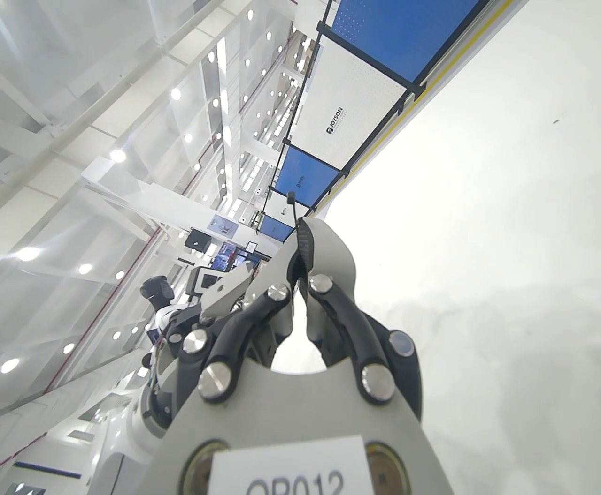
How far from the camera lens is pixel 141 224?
5.098 m

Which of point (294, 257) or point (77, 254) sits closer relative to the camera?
point (294, 257)

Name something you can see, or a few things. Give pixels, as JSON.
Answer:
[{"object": "zip tie", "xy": [292, 198]}]

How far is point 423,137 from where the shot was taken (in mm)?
337

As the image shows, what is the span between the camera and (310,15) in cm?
515.3

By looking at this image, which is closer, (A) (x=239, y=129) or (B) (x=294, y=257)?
(B) (x=294, y=257)

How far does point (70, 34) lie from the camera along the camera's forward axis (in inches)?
115.71

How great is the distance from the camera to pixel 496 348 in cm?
13.2

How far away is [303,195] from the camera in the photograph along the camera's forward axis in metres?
3.949

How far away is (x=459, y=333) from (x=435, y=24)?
2.314 metres

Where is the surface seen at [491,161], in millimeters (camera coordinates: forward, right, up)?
(197, 174, 69)

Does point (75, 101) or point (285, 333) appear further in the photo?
point (75, 101)

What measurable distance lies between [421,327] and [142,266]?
6.682 metres

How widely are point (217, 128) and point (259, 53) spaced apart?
227.1 centimetres

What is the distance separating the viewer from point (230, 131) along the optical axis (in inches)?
224.92

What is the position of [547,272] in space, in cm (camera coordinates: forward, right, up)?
(12.6, 14.5, -2.2)

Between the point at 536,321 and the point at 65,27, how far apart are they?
533.8 centimetres

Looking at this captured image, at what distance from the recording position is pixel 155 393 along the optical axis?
187 millimetres
